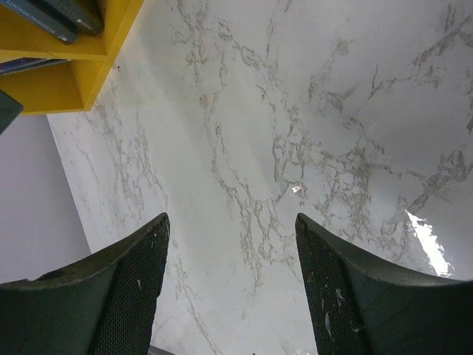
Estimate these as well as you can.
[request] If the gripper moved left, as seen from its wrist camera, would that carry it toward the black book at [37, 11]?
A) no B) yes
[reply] B) yes
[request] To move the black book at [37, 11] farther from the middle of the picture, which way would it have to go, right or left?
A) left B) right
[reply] A) left
